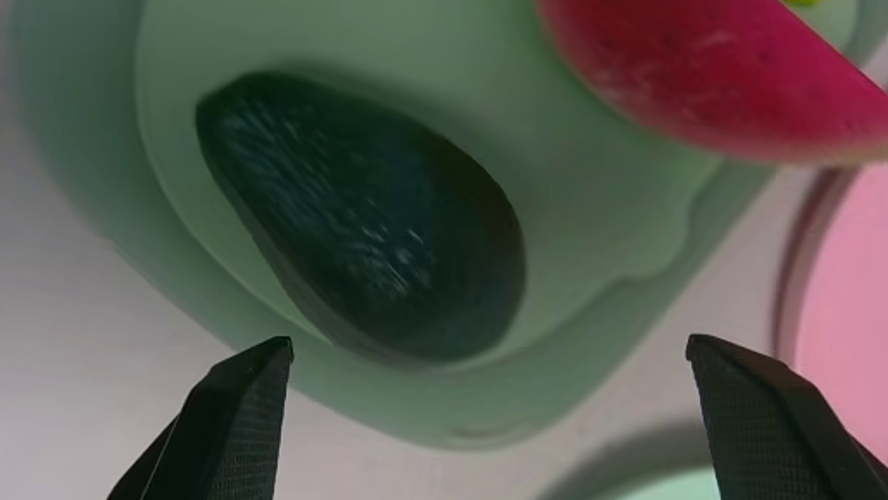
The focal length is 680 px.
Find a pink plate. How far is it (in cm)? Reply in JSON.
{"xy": [887, 326], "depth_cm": 26.8}
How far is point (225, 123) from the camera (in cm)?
16.6
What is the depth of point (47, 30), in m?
0.17
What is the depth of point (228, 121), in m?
0.17
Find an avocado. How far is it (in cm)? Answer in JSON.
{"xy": [388, 237], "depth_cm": 16.2}
